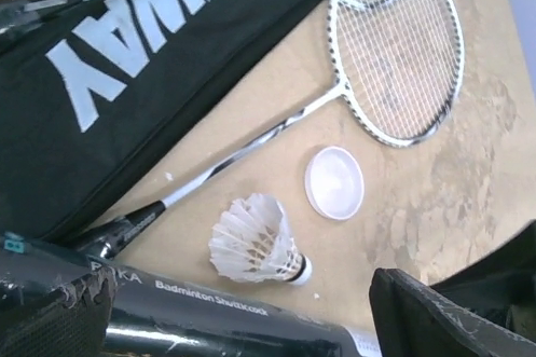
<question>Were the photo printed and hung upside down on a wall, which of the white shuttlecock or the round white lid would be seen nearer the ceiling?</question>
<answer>the white shuttlecock</answer>
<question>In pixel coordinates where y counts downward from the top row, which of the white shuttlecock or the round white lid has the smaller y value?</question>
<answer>the round white lid</answer>
